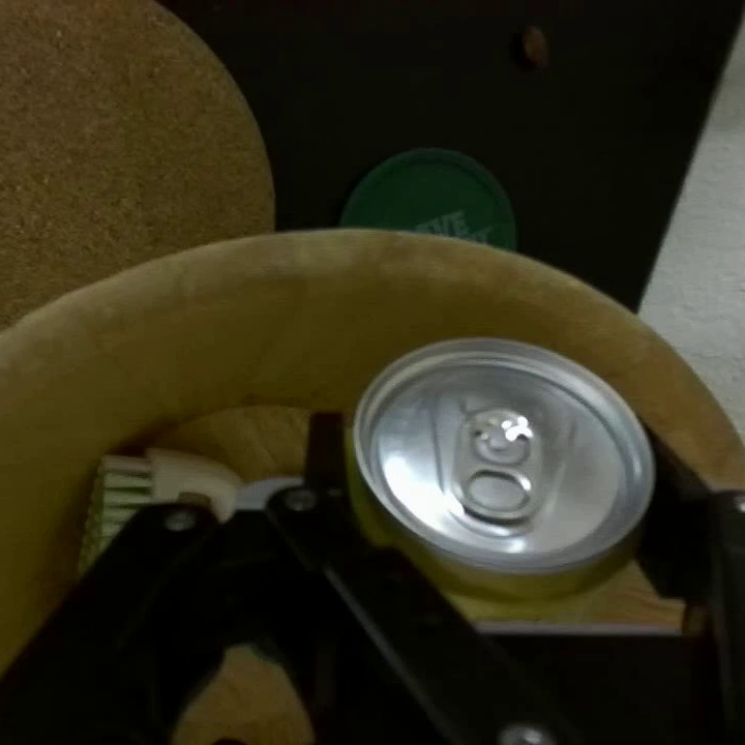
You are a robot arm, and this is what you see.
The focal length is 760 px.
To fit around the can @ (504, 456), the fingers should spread 2.2 in.
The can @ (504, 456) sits 5.8 in from the camera.
